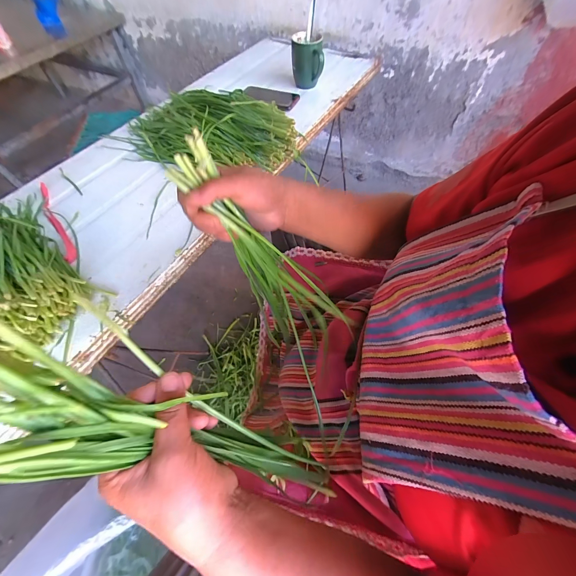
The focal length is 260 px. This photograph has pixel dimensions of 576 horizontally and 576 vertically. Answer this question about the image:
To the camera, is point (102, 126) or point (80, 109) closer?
point (102, 126)

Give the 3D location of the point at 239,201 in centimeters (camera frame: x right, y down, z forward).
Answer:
(-4.9, -8.8, 26.9)

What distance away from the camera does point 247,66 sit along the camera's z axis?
86.8 centimetres

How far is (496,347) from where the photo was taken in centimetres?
13.5

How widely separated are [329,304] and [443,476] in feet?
0.59

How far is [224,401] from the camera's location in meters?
0.77

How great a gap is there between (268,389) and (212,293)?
53.4cm

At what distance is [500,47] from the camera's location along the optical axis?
0.77m

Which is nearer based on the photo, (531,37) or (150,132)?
(150,132)

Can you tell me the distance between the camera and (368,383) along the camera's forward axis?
0.796 feet

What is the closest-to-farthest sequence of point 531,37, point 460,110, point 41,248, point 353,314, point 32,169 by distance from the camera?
point 353,314, point 41,248, point 531,37, point 460,110, point 32,169

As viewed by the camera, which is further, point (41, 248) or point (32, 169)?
point (32, 169)

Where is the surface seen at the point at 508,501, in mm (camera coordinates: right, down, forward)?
(112, 109, 135)

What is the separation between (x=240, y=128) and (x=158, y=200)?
23.8 centimetres

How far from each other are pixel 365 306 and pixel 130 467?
0.31 metres

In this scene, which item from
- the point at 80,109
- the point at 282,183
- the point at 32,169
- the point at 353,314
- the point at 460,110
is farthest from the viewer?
the point at 32,169

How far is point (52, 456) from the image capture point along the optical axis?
0.14m

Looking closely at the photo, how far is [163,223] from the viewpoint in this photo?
0.52 meters

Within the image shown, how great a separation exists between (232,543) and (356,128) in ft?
4.40

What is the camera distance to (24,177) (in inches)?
54.83

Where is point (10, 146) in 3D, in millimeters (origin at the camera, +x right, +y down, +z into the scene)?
(-1089, -553, 1037)

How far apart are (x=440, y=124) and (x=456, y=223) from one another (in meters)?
1.03

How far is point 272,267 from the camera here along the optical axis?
320 millimetres
